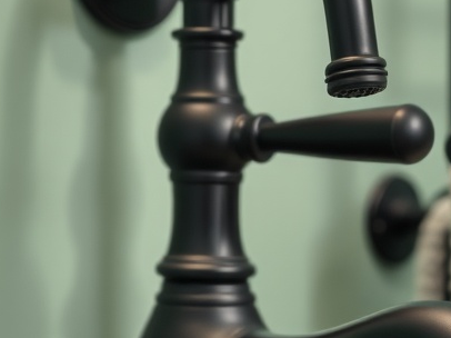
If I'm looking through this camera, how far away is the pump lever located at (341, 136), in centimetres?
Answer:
About 75.7cm from the camera.
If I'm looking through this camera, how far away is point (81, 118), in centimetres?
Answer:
About 89.0cm from the camera.
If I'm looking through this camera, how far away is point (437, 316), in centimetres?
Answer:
About 74.1cm from the camera.
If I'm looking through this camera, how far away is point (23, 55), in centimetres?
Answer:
About 86.6cm from the camera.
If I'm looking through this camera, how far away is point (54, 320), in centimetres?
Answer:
About 88.2cm from the camera.
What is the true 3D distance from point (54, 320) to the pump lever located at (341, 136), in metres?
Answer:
About 0.188m, straight-line.
